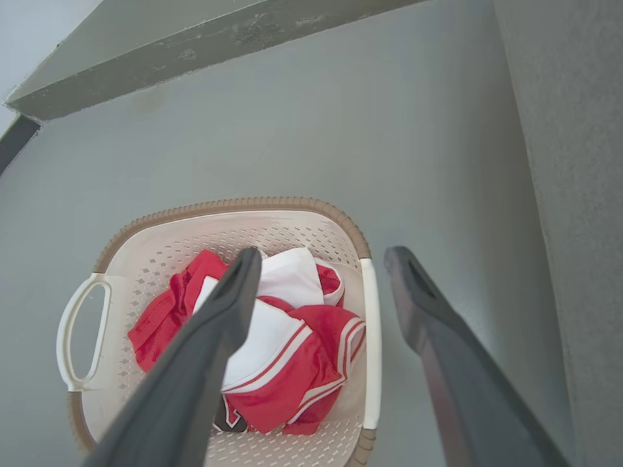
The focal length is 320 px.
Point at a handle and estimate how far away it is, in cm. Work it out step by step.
Pixel: (75, 383)
Opposite edges: (69, 391), (92, 273)
Span in the image = √((92 - 69)² + (391 - 273)²) = 120 px
Physical span ≈ 10.8 cm
Distance from the camera = focal length · physical span / span in the image = 320 · 10.8 / 120 = 28.8 cm
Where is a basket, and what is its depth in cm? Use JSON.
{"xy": [273, 224], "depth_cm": 32.9}
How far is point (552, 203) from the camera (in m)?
0.218
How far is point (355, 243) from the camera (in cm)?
23.7
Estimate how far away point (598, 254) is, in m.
0.161
